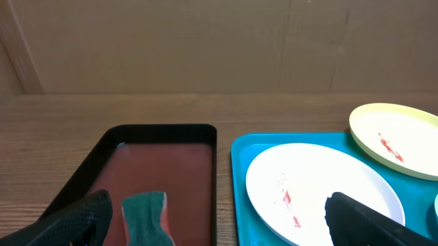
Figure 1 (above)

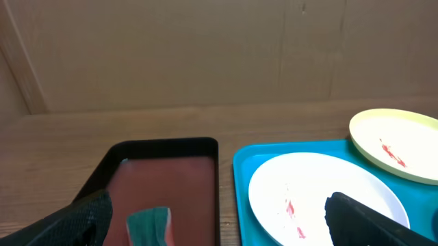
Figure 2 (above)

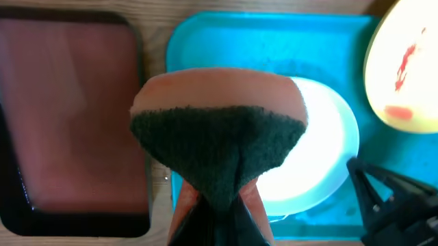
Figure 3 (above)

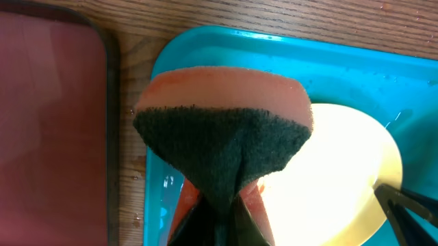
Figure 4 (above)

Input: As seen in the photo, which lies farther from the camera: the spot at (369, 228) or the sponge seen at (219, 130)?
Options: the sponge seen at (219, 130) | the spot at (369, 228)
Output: the spot at (369, 228)
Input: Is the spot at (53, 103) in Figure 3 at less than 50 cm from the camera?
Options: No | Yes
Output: Yes
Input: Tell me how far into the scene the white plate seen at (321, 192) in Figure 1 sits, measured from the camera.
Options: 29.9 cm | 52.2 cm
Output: 29.9 cm
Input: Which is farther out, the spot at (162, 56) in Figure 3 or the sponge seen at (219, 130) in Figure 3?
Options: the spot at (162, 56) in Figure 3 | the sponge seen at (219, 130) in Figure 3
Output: the spot at (162, 56) in Figure 3
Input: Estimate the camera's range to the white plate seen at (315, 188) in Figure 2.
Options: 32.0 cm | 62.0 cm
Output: 32.0 cm
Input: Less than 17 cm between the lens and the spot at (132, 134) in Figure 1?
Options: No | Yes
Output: No
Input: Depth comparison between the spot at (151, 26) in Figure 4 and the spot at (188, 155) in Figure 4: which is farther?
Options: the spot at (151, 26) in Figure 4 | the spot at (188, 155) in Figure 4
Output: the spot at (151, 26) in Figure 4
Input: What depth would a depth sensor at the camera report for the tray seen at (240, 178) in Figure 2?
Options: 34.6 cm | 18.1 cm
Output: 34.6 cm
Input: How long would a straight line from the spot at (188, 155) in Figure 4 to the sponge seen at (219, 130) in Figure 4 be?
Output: 1.4 cm
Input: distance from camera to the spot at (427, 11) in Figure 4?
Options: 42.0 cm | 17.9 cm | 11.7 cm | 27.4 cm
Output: 17.9 cm
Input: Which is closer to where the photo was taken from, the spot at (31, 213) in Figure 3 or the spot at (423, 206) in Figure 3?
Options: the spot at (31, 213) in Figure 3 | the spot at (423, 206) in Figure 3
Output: the spot at (423, 206) in Figure 3
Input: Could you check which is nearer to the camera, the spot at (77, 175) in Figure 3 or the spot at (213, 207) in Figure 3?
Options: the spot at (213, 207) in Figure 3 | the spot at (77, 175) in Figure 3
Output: the spot at (213, 207) in Figure 3
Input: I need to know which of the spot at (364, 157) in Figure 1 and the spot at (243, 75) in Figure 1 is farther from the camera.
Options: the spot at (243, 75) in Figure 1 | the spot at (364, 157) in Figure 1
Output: the spot at (243, 75) in Figure 1
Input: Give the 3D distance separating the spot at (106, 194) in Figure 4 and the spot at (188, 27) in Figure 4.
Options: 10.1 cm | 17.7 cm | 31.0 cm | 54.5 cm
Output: 17.7 cm
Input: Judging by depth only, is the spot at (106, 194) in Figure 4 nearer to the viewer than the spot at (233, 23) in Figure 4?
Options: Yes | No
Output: No
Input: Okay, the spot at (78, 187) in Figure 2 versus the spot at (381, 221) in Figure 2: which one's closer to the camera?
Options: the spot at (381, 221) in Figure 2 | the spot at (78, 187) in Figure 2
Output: the spot at (381, 221) in Figure 2
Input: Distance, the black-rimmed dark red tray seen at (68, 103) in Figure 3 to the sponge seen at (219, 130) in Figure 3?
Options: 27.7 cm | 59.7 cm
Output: 27.7 cm
